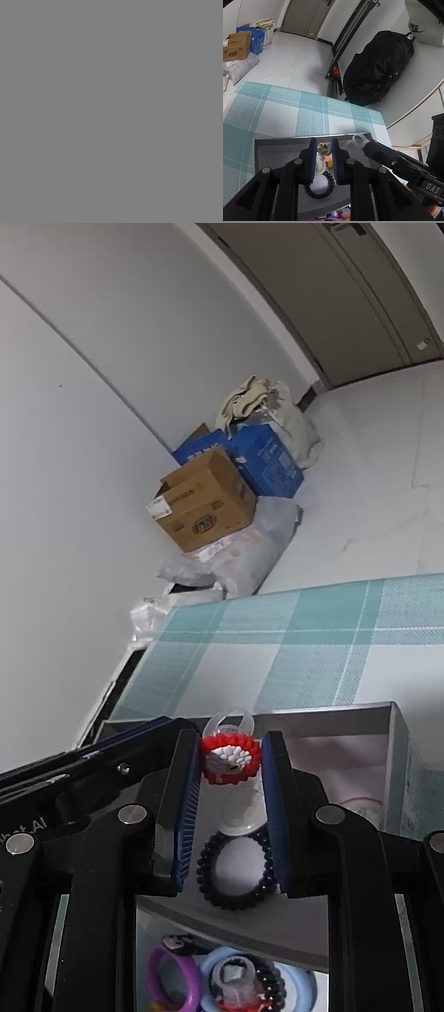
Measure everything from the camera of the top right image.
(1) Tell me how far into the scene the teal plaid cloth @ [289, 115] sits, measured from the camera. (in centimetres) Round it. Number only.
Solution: 19
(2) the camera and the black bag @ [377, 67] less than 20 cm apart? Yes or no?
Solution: No.
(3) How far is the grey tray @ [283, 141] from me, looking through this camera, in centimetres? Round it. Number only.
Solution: 11
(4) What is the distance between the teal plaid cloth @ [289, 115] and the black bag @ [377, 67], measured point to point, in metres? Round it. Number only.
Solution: 0.38
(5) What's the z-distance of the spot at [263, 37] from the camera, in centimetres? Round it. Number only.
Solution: 76
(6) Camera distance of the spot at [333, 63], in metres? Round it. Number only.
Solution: 0.97
